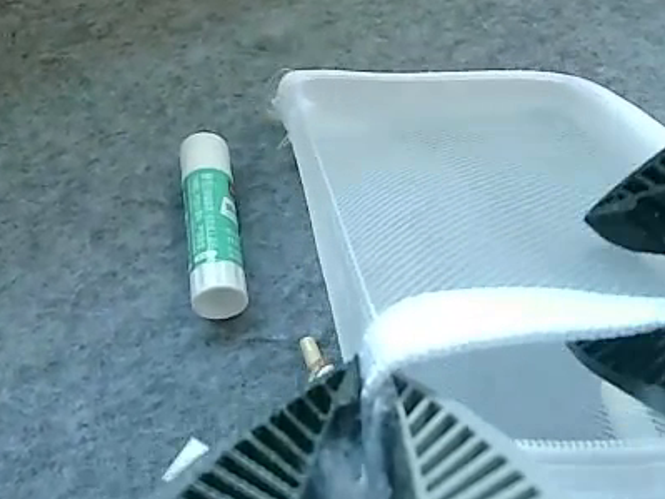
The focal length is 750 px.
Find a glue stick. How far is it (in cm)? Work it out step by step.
Position in the image: (215, 281)
Opposite edges: (187, 227), (236, 223)
Apparent span = sqrt((236 - 187)^2 + (227 - 223)^2) = 49 px
Actual span ≈ 1.8 cm
Distance = focal length * actual span / apparent span = 750 * 1.8 / 49 = 27.6 cm
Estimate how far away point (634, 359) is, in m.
0.128
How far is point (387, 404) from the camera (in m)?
0.125
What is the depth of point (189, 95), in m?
0.350
